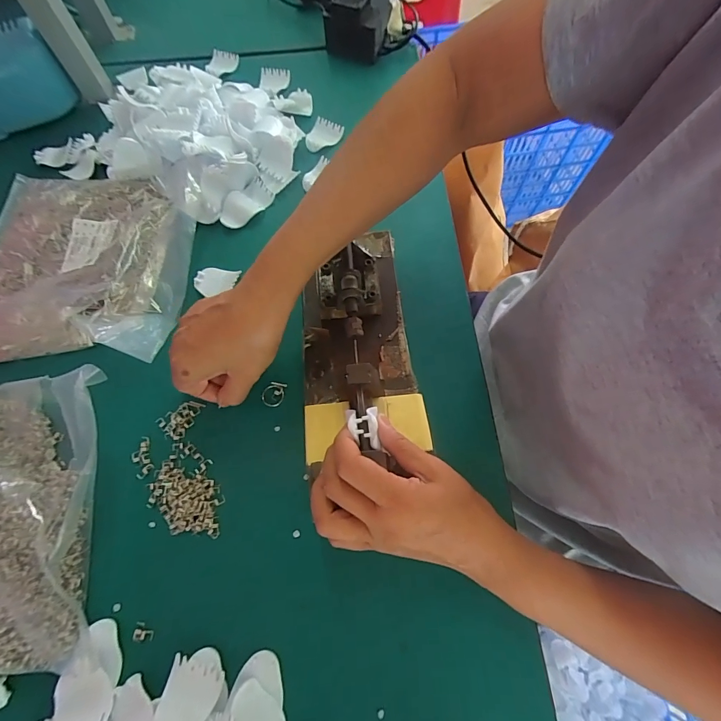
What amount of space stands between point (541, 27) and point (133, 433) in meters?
0.424

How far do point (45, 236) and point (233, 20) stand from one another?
44.7 cm

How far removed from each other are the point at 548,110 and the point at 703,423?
0.222 meters

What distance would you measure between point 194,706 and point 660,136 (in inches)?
17.82

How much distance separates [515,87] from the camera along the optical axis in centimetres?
24.9

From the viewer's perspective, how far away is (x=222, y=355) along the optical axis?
0.282 m

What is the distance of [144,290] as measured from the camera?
388mm

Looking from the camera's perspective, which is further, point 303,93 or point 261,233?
point 303,93

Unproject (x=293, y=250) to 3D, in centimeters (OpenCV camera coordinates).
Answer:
(-4.9, -8.0, 27.5)

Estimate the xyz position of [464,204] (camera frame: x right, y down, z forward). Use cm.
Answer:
(19.2, -28.8, 68.9)

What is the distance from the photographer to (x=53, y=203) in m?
0.414

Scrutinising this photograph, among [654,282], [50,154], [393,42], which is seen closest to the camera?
[654,282]

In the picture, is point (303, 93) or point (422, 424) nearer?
point (422, 424)

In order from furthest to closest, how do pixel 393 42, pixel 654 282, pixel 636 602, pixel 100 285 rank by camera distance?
pixel 393 42 → pixel 100 285 → pixel 636 602 → pixel 654 282

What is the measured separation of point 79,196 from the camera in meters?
0.419

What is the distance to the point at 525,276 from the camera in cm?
47.3

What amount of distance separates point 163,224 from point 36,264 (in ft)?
0.455

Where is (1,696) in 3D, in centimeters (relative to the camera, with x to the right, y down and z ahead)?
(-26.1, 24.4, 27.2)

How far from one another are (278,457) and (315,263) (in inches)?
6.82

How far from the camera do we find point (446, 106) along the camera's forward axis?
26.6 centimetres

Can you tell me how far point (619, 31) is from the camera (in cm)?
19.9

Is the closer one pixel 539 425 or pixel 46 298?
pixel 539 425

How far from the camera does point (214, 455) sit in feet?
1.099
